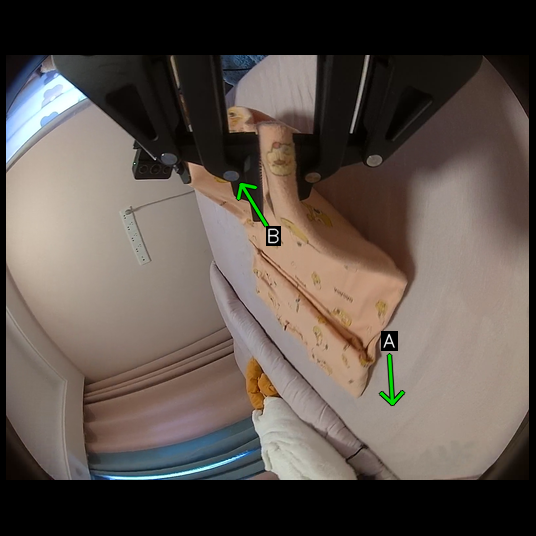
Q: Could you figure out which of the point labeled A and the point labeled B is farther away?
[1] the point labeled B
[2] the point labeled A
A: [2] the point labeled A
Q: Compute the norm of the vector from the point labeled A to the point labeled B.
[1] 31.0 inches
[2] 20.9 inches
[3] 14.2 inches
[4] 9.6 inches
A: [3] 14.2 inches
